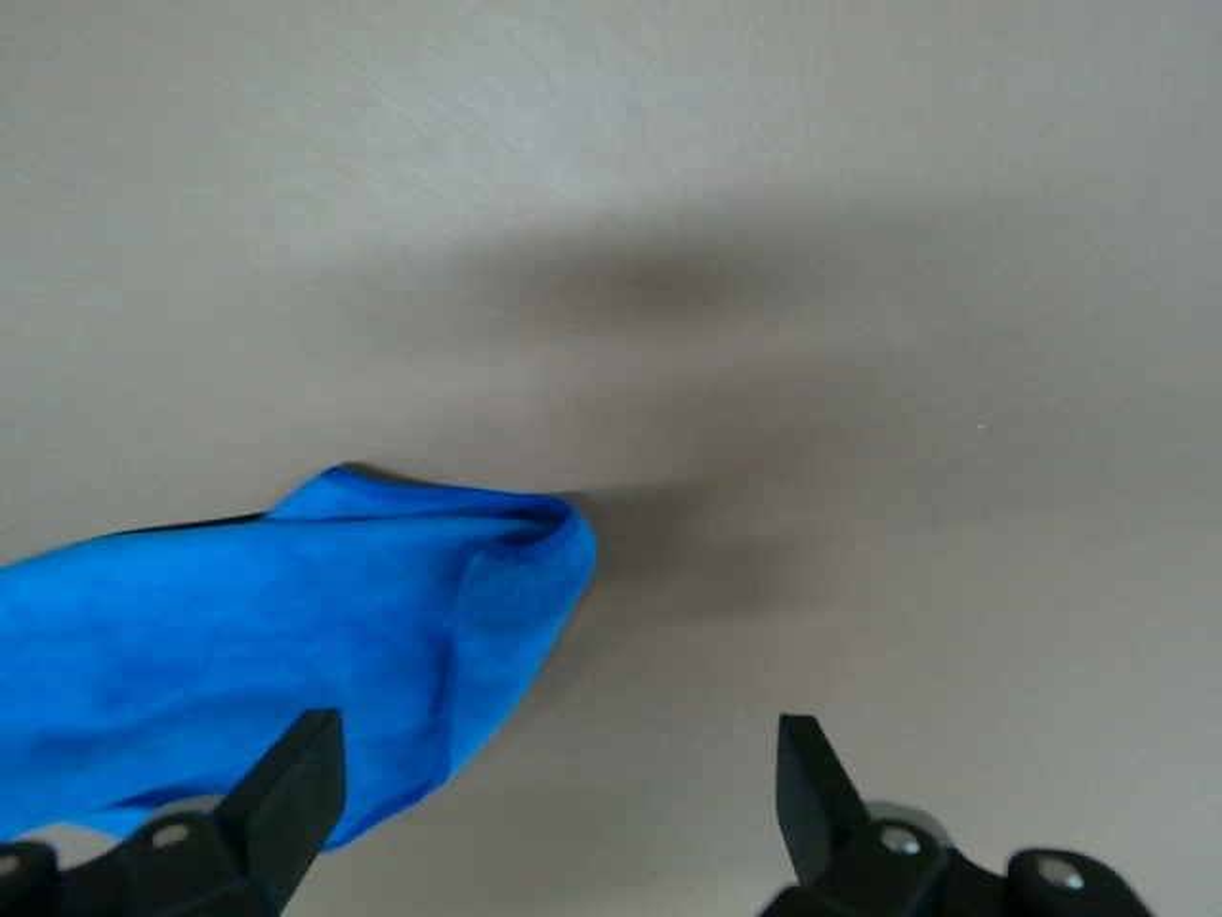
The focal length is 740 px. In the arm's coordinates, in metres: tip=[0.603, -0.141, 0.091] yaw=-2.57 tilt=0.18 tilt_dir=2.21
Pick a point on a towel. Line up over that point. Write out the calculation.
Towel: pixel (163, 650)
Where the gripper would land: (576, 576)
Offset right in the image ≈ -0.141 m
Offset up in the image ≈ -0.027 m
Image right, in the arm's axes = (cos(yaw), sin(yaw)) = (cos(-2.57), sin(-2.57)) = (-0.841, -0.541)
Image up, in the arm's axes = (-sin(yaw), cos(yaw)) = (0.541, -0.841)
Move = offset right × image right + offset up × image up = -0.141 × (-0.841, -0.541) + (-0.027) × (0.541, -0.841) = (0.104, 0.099) m
Goal = tip + move = (0.603, -0.141) + (0.104, 0.099) = (0.707, -0.042) m
Distance to move = √(0.104² + 0.099²) = 0.144 m
Already lined up (within 0.02 m)? 0.144 ≥ 0.02, so no
